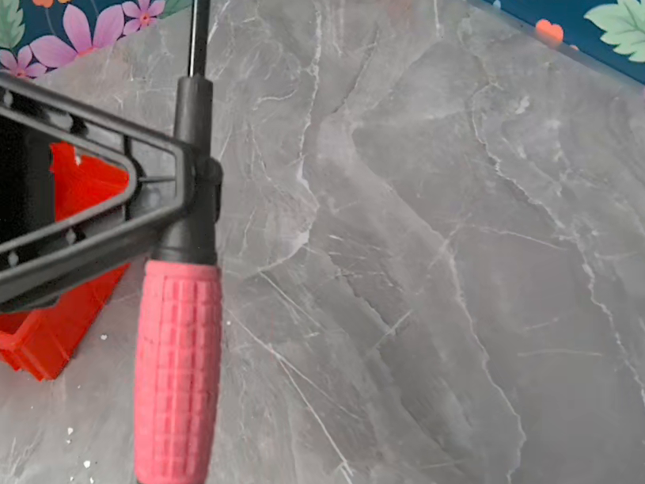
The estimated depth of the point at (331, 74) from the camera is 56.2 cm.
The estimated depth of the point at (195, 293) from the camera is 12.3 cm.
The estimated depth of the point at (639, 174) from the camera is 46.0 cm.
The estimated depth of the point at (458, 99) from the camera is 52.8 cm.
The estimated depth of the point at (417, 99) from the camera is 53.1 cm.
The estimated depth of the point at (362, 452) from the camera is 32.0 cm.
The point at (417, 99) and the point at (362, 452) are 32.2 cm apart.
The distance from the camera to the point at (438, 147) is 48.8 cm.
